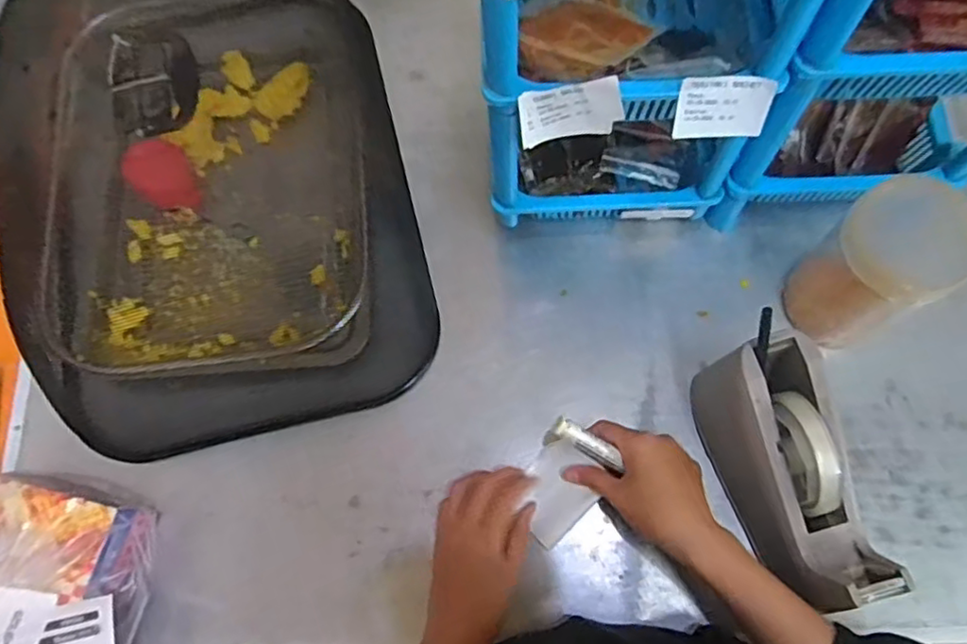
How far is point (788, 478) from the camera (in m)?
0.439
